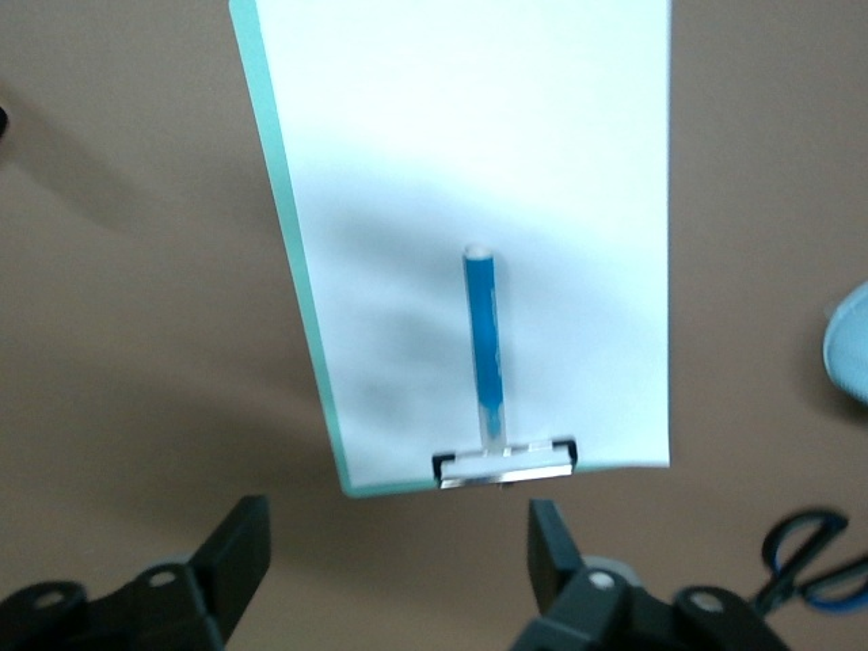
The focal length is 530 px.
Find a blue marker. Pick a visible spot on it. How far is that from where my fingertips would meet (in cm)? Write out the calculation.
Where the fingertips would meet: pixel (402, 518), depth ≈ 16.4 cm
Blue marker: pixel (478, 257), depth ≈ 30.9 cm
Ahead = object depth - fingertip depth = 30.9 - 16.4 = 14.5 cm
Right of the fingertips ≈ 3.5 cm
Down from the fingertips ≈ -10.1 cm
Total distance = sqrt(ahead^2 + right^2 + down^2) = sqrt(14.5^2 + 3.5^2 + (-10.1)^2) = 18.0 cm
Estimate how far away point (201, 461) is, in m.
0.358
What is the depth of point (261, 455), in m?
0.356
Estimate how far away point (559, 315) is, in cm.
32.1
